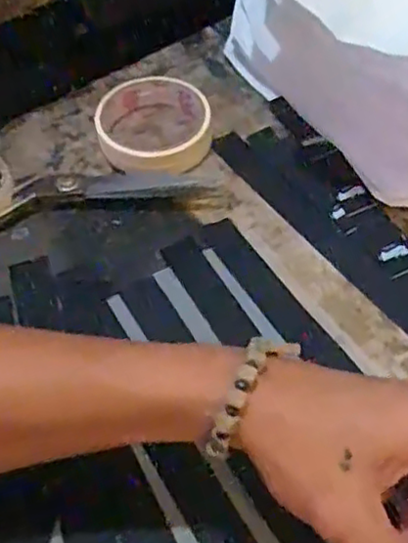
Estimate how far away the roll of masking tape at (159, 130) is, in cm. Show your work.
Endpoints: (93, 119), (211, 118)
True span ≈ 9.3 cm
Span in pixels = √((211 - 93)² + (119 - 118)²) = 118 px
Focal length ≈ 650 px
Depth = focal length × true span / span in pixels = 650 × 9.3 / 118 = 51.2 cm
